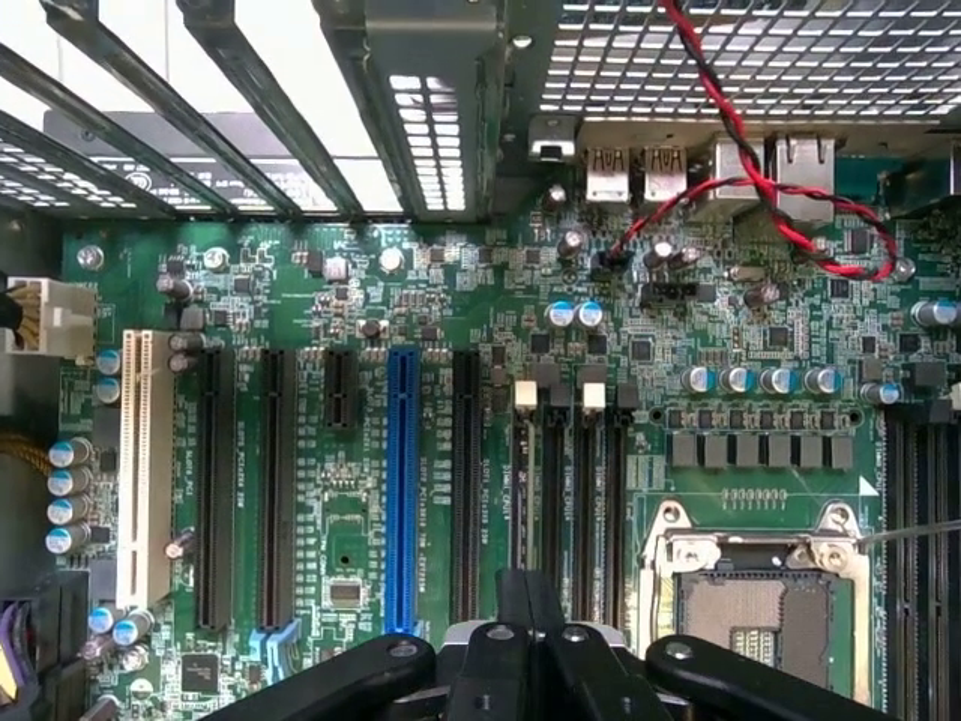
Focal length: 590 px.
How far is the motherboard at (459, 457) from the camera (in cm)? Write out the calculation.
Physical size ≈ 26.6 cm
Edge pixels: (90, 464), (891, 449)
Size in pixels = √((891 − 90)² + (464 − 449)²) = 801 px
Distance = focal length × physical size ÷ size in pixels = 590 × 26.6 ÷ 801 = 19.6 cm
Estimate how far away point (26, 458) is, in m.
0.185
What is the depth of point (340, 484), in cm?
19.5
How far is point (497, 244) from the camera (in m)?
0.197
